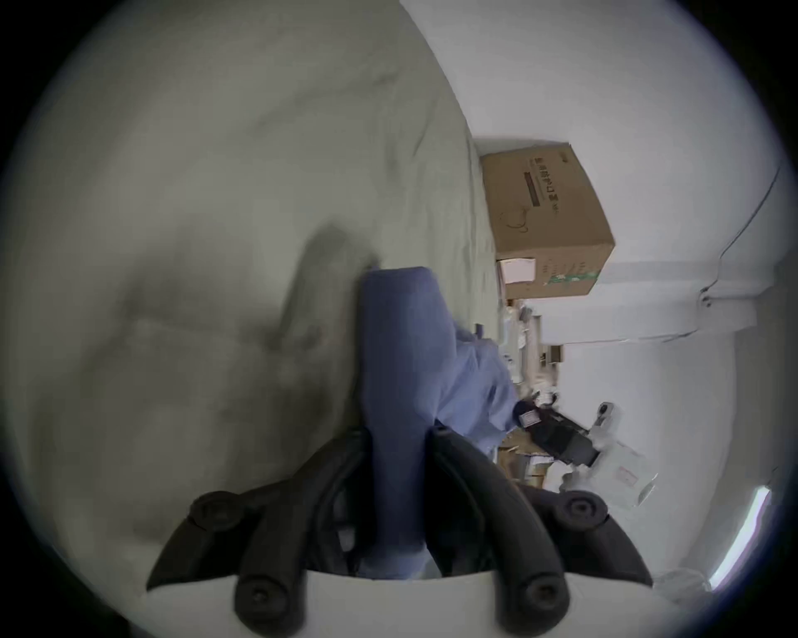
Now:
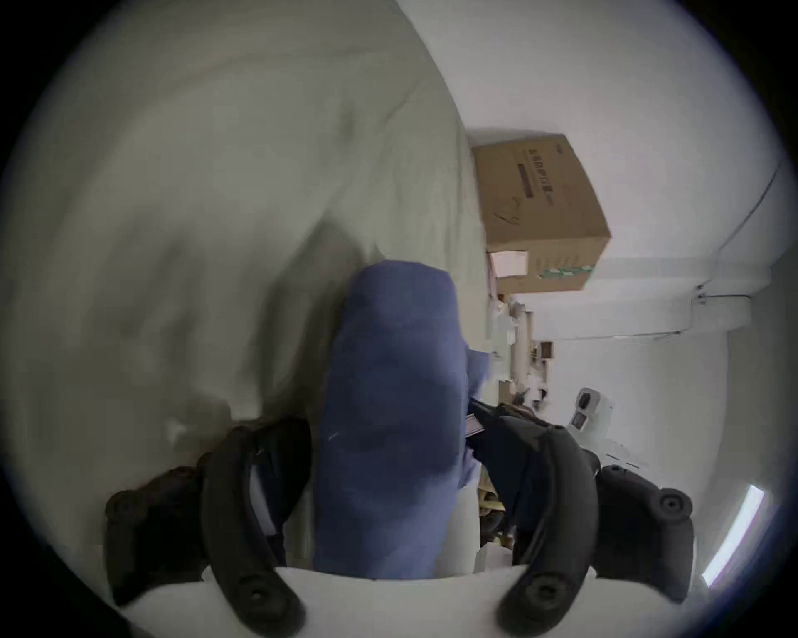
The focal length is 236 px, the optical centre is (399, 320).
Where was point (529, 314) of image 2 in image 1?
[537, 318]
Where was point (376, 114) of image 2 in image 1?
[410, 144]
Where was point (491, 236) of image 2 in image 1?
[500, 244]
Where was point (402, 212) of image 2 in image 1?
[434, 231]
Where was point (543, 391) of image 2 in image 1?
[553, 395]
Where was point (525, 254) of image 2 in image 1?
[533, 261]
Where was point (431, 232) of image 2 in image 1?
[453, 247]
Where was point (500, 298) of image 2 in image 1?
[510, 303]
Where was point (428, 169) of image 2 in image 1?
[448, 189]
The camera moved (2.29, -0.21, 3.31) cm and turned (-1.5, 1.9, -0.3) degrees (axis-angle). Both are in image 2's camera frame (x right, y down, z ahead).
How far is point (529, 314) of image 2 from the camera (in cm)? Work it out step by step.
Same point in image 1: (537, 318)
Lens distortion: too large to triangulate
Depth ≈ 164.8 cm
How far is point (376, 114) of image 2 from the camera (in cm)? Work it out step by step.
Same point in image 1: (410, 144)
Lens distortion: too large to triangulate
Depth ≈ 14.1 cm
